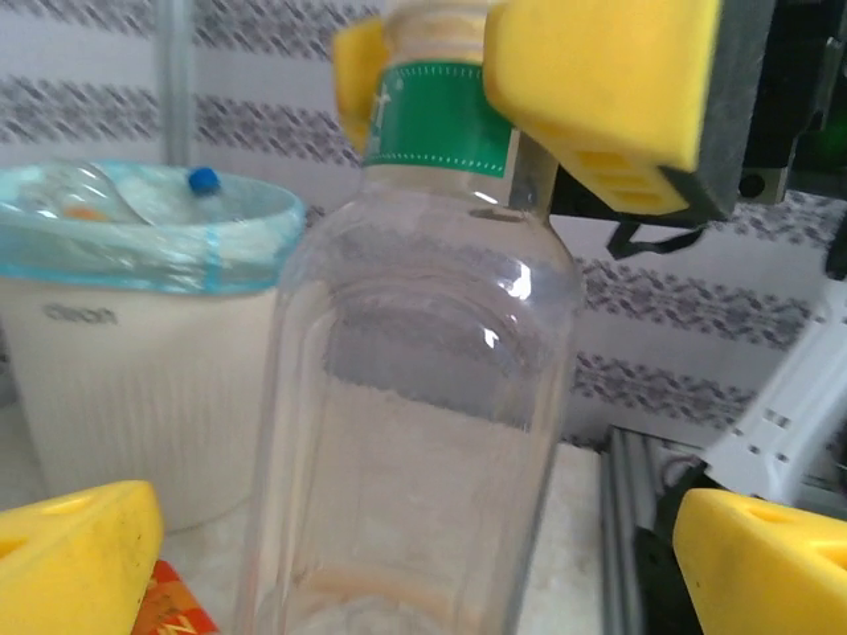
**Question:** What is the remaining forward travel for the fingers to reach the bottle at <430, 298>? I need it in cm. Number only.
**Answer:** 1.6

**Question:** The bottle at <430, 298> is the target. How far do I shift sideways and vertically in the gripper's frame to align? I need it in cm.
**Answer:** right by 0.2, then up by 3.5

